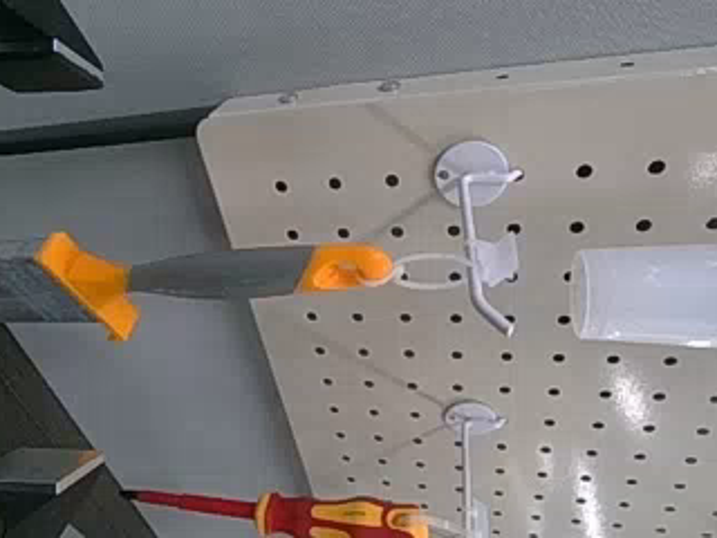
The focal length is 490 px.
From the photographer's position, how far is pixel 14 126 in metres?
0.29

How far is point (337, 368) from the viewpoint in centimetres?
32.2

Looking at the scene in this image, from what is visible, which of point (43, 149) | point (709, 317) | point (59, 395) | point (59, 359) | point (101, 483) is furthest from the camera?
point (101, 483)

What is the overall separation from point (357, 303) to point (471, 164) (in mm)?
106

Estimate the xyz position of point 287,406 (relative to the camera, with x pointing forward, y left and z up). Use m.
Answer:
(0.357, 0.052, -0.102)

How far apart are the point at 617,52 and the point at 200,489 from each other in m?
0.53

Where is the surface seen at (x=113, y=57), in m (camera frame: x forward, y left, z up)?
(0.253, 0.130, 0.113)

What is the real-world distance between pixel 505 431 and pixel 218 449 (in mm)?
276

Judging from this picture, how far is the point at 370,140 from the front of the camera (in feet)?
0.75

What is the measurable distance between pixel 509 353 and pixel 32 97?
1.040 ft

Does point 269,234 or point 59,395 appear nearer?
point 269,234

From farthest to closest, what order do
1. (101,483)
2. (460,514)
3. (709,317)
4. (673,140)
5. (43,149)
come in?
(101,483) > (460,514) > (43,149) > (673,140) > (709,317)

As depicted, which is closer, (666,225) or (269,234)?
(666,225)

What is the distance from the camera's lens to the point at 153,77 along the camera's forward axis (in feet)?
0.84

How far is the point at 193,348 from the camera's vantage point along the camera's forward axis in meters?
0.38

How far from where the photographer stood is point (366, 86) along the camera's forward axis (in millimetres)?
234

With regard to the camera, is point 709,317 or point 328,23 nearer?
point 709,317

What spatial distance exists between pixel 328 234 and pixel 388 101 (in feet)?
0.26

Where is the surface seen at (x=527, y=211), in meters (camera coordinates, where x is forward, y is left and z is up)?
(0.236, -0.081, 0.027)

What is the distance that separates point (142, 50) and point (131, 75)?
0.02 metres

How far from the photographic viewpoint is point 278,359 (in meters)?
0.33

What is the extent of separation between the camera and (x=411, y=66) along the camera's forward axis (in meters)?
0.23

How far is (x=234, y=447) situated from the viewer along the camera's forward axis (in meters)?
0.45
